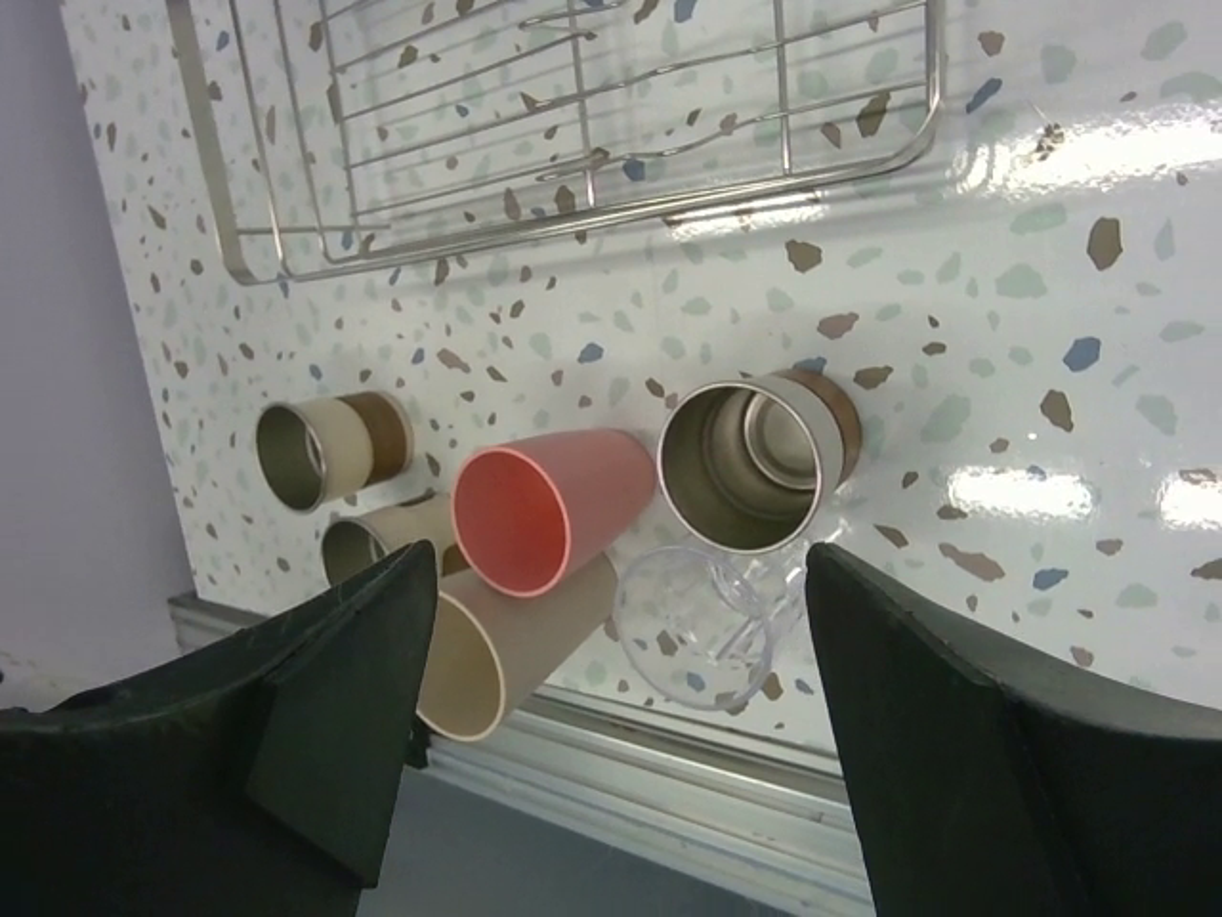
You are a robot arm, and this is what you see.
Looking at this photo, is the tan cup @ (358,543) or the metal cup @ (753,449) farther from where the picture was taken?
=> tan cup
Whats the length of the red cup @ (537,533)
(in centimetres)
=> 11.5
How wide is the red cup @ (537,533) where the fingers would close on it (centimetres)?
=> 7.0
